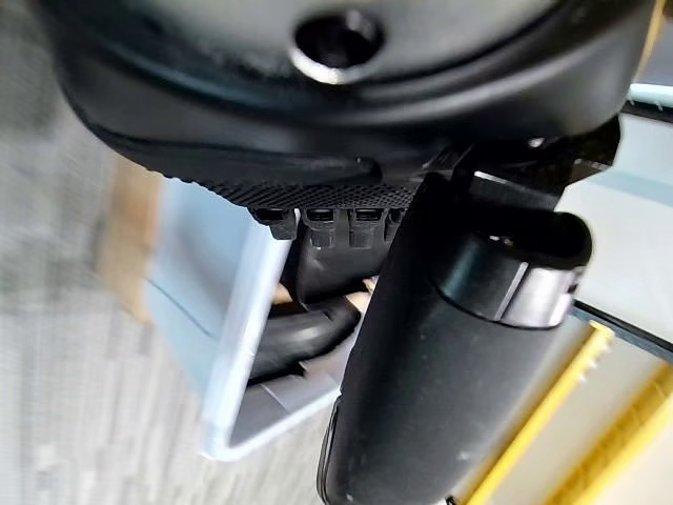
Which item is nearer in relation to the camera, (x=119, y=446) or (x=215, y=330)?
(x=215, y=330)

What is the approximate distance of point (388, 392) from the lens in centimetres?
6.9

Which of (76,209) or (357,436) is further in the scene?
(76,209)

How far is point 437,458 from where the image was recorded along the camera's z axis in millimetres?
71

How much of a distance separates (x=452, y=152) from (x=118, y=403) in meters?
0.940

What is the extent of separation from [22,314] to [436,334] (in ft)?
2.351

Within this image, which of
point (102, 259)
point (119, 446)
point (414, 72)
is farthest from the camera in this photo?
point (119, 446)

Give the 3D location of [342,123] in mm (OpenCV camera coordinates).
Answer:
(-2, -23, 50)

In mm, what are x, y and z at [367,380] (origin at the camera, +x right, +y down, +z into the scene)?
(3, 25, 72)

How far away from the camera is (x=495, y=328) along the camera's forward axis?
0.057 m

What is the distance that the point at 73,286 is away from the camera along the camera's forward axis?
55.3 centimetres

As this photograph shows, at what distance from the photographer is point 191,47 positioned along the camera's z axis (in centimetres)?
4.3

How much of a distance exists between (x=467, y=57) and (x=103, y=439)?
102.3 centimetres

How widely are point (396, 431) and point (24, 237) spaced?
646mm

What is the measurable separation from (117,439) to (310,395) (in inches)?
23.98

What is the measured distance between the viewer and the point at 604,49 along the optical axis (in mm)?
39

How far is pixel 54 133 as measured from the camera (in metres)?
0.441

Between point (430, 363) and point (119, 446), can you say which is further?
point (119, 446)

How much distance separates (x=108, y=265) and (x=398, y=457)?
2.252ft

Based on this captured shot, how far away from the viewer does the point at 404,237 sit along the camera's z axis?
0.210ft

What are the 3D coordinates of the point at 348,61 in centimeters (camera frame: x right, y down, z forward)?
(-0.1, -2.9, 4.4)

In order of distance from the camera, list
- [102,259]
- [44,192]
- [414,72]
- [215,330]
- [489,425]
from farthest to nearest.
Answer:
[102,259]
[44,192]
[215,330]
[489,425]
[414,72]

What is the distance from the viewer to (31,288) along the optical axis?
507 mm
